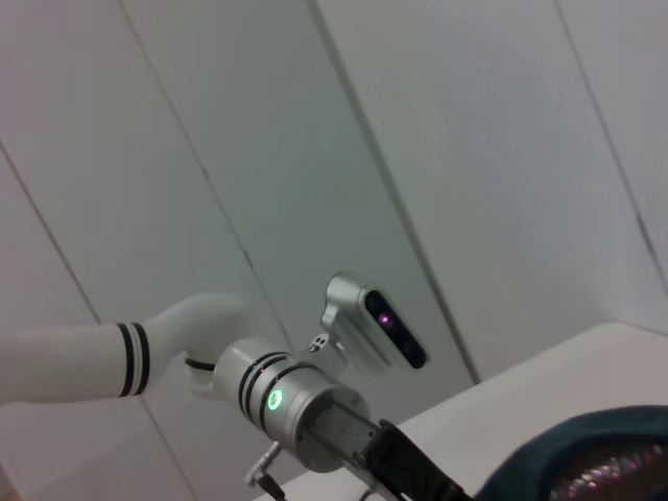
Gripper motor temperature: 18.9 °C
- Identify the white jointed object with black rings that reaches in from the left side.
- It is a robot arm.
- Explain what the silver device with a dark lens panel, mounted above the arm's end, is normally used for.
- It is a camera, used to capture images of what is in front of the arm.
- How far off is the spot near 585,458 from whoever took this picture?
- From the viewpoint of this photo, the spot near 585,458 is 26.2cm away.
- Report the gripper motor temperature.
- 18.9 °C
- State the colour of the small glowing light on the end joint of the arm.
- Green.
